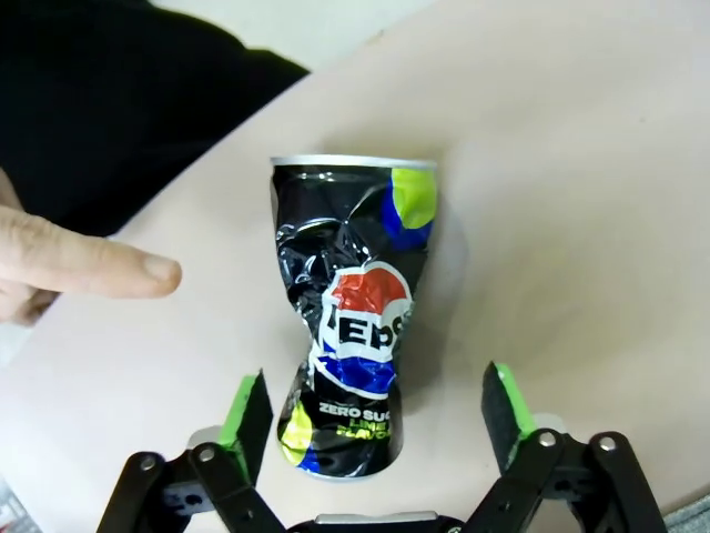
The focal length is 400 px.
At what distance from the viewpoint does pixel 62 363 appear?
262 mm

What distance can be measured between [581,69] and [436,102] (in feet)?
0.181

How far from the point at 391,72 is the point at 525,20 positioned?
54 mm

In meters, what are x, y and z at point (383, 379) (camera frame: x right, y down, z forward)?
(0.010, 0.032, 0.124)

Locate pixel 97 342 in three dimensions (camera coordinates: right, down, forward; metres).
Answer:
(-0.171, 0.044, 0.234)

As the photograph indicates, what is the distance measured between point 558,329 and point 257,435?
0.378 ft

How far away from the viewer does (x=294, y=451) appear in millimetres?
131

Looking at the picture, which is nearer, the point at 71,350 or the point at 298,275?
the point at 298,275

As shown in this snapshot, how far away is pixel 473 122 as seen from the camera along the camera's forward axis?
131mm

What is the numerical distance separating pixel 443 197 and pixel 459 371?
0.069 meters

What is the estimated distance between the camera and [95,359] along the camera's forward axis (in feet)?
0.788

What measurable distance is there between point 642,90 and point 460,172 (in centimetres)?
7.7

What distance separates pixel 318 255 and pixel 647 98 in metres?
0.128

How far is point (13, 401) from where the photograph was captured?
1.128 feet

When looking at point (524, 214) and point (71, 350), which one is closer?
point (524, 214)

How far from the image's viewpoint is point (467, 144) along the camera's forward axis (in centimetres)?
13.4

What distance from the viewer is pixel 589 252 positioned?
130 millimetres

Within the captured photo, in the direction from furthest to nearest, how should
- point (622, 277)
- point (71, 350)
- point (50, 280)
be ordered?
1. point (71, 350)
2. point (622, 277)
3. point (50, 280)

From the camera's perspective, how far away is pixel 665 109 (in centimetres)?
10.6

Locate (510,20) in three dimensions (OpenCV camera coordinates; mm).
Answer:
(56, -90, 116)

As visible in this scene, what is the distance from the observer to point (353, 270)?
0.115m

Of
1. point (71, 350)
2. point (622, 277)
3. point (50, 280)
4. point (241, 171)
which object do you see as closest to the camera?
point (50, 280)
